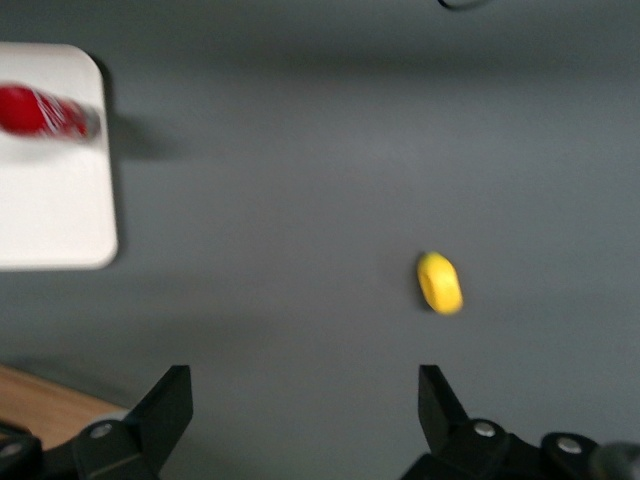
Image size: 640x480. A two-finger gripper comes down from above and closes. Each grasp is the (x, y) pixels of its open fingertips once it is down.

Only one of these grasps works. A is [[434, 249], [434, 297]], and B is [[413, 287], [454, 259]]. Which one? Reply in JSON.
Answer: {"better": "B", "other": "finger_hits_object"}

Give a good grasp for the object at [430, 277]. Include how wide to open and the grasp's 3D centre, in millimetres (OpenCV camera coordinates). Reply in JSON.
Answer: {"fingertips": [[408, 293], [465, 274]], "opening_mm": 85, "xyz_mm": [154, 60, 528]}

